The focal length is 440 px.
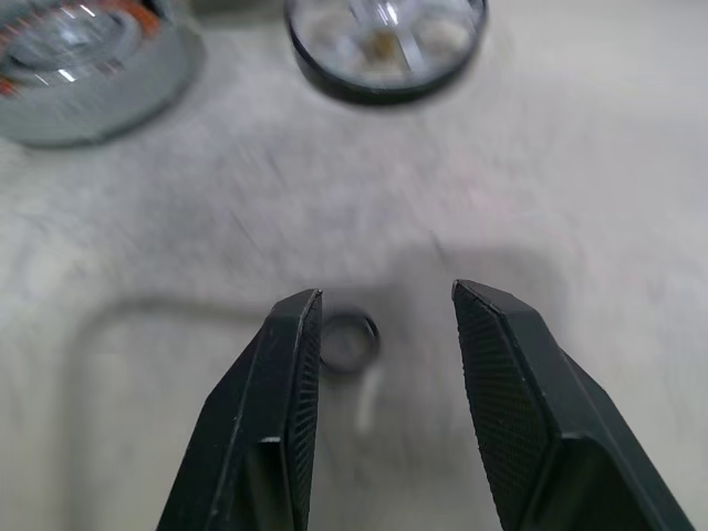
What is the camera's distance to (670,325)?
0.124m

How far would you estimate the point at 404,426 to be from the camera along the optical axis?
11.0 centimetres

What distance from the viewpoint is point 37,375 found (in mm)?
122

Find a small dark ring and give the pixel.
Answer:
(350, 343)

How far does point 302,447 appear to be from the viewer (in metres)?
0.069

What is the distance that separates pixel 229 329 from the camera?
0.128 m

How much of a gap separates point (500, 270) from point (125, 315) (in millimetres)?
116

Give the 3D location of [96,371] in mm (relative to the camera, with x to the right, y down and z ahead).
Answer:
(-71, 30, 122)

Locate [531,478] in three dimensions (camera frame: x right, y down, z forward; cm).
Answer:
(2.6, 3.0, 6.1)

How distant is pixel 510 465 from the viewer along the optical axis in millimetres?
68

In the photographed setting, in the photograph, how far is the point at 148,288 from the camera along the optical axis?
0.136m

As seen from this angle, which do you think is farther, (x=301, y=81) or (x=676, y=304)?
(x=301, y=81)

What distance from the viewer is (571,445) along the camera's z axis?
5.7cm

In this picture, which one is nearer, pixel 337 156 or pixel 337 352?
pixel 337 352

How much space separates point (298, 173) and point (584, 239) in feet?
0.327

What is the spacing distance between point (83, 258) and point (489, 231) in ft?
0.441

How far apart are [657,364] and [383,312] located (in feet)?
0.253
